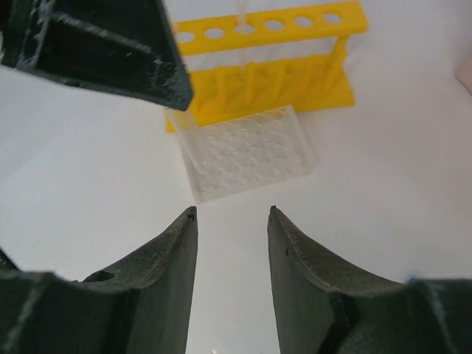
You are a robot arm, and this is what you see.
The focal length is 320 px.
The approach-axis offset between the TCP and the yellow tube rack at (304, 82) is ten inches.
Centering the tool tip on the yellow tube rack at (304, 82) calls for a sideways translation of three inches to the right.
